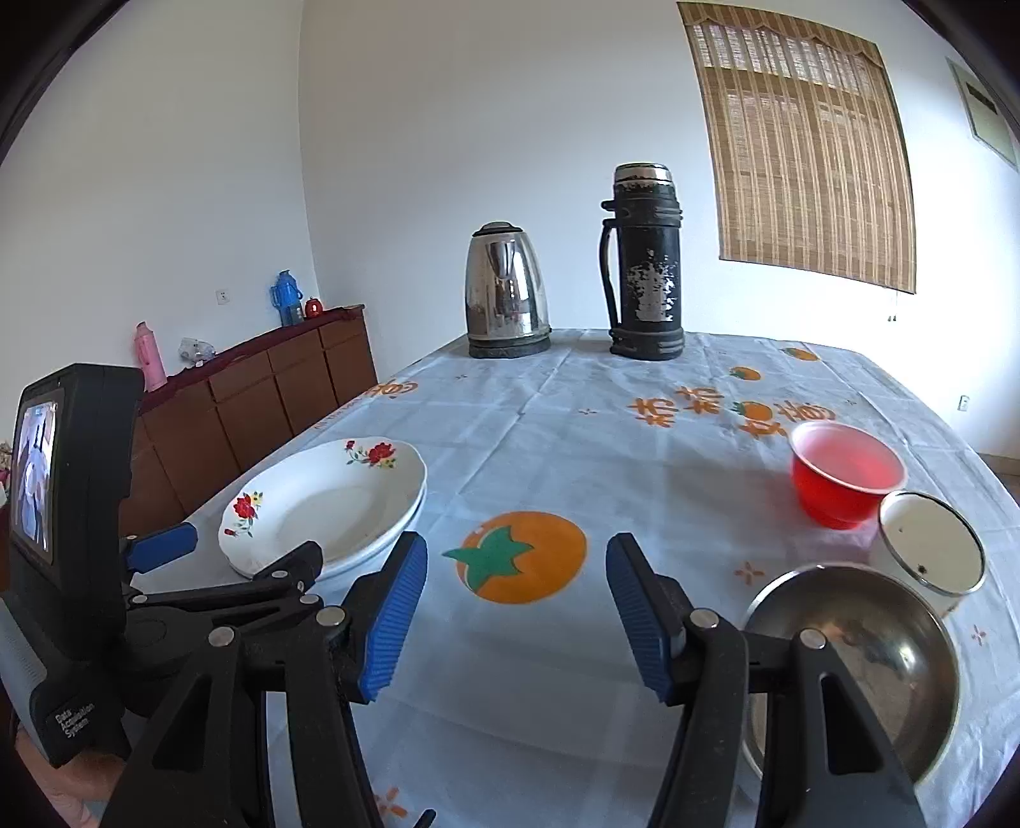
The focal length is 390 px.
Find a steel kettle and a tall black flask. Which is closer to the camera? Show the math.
Steel kettle: at (504, 294), depth ≈ 66.1 cm
Tall black flask: at (646, 328), depth ≈ 59.5 cm
Depths: 59.5 < 66.1
Closer to the camera: tall black flask
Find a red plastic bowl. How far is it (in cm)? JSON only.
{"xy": [845, 470], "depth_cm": 25.4}
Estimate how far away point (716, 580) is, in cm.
21.4
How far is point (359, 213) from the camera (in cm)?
206.8
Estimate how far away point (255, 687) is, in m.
0.06
